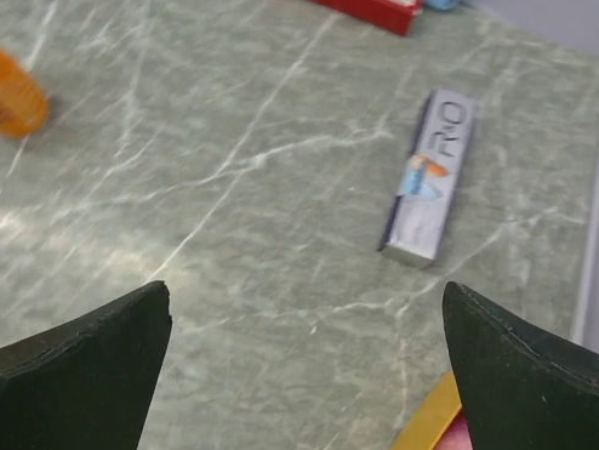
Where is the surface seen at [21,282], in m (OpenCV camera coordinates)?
(-0.264, 0.054, 0.462)

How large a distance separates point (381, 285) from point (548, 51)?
0.37 m

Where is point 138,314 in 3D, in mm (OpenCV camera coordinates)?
(-42, 24, 127)

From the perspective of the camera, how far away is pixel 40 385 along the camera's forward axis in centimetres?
8.4

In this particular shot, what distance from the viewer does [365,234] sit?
0.50 metres

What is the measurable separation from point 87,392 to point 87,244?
41.0cm

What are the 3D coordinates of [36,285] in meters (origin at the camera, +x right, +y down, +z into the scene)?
(-0.250, 0.058, 0.462)

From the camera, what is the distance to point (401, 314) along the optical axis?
47.9 cm

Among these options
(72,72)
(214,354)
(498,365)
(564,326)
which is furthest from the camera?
(72,72)

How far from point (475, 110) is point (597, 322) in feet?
0.90

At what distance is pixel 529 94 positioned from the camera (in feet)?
1.83

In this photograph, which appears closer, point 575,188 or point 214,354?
point 214,354

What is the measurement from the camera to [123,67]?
1.730 feet

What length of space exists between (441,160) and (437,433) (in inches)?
10.36

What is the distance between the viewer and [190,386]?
17.61 inches

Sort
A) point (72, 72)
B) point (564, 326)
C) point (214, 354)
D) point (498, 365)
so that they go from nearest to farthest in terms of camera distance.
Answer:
1. point (498, 365)
2. point (214, 354)
3. point (564, 326)
4. point (72, 72)

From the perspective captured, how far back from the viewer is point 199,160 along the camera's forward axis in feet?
1.66

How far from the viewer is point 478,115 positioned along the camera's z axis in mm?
545

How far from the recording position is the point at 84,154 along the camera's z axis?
0.50 m

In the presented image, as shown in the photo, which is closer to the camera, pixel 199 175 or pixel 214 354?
pixel 214 354

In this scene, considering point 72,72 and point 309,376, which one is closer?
point 309,376

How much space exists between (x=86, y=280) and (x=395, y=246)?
0.30 m

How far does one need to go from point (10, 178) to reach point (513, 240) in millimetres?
526
